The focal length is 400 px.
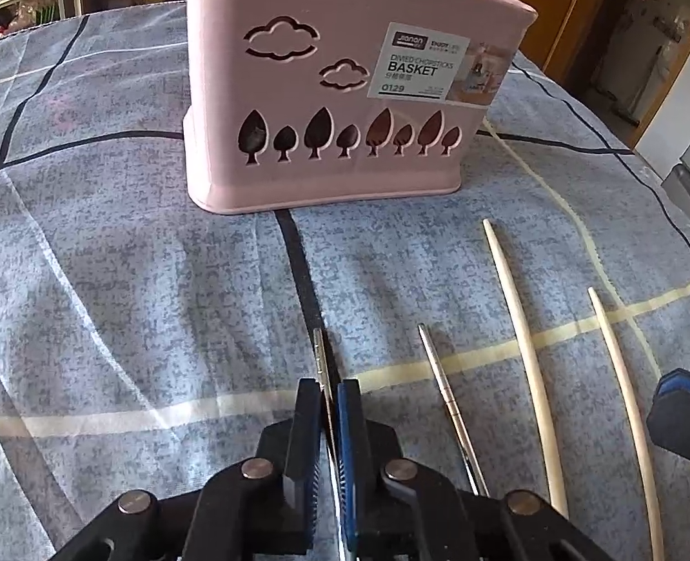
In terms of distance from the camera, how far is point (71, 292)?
12.6cm

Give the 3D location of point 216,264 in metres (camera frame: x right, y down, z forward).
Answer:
(-0.050, -0.006, 0.149)

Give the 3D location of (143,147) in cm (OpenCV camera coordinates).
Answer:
(-10.6, -7.1, 18.2)

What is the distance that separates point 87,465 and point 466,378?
13.6cm

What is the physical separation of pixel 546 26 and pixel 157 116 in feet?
5.651

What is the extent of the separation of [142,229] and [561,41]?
1.880 meters

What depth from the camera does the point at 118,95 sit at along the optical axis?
0.207m

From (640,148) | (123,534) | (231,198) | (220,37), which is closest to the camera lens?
(123,534)

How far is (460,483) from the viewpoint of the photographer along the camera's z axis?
0.117m

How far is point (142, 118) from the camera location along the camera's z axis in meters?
0.197

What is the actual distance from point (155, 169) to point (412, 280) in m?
0.134

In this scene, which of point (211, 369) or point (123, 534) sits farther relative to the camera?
point (211, 369)

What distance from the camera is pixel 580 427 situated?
13.7 cm

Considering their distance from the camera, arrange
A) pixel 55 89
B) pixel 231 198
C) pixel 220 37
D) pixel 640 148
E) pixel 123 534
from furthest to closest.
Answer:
pixel 640 148 → pixel 55 89 → pixel 231 198 → pixel 220 37 → pixel 123 534

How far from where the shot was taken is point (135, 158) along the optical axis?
6.92 inches

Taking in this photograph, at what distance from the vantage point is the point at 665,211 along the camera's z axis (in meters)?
0.270

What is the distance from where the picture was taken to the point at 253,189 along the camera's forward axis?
169 millimetres

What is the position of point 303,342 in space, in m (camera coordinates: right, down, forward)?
(-0.015, 0.022, 0.138)

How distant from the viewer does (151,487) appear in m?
0.097

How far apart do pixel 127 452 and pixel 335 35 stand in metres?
0.155

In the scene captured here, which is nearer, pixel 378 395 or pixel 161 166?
pixel 378 395

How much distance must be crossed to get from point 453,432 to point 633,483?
9.8 cm
